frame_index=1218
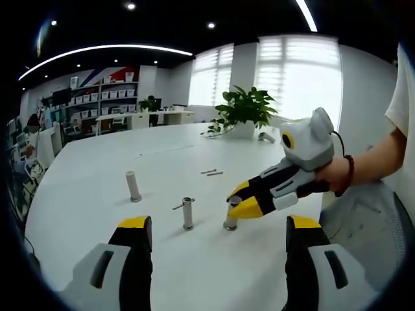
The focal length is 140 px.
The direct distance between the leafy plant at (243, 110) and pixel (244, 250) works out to 31.6 in.
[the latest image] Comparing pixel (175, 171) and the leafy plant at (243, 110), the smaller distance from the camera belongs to pixel (175, 171).
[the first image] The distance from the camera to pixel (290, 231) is 3.1 in.
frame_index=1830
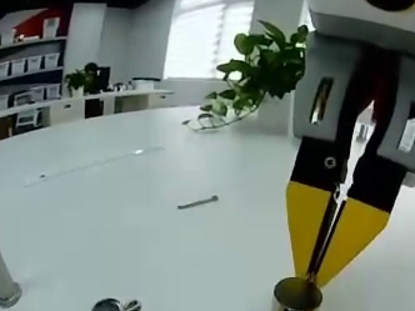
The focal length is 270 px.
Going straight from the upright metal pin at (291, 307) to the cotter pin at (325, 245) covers 2.4 in.
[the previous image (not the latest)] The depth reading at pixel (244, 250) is 6.8 in.
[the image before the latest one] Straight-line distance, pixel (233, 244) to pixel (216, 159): 13.6 in.
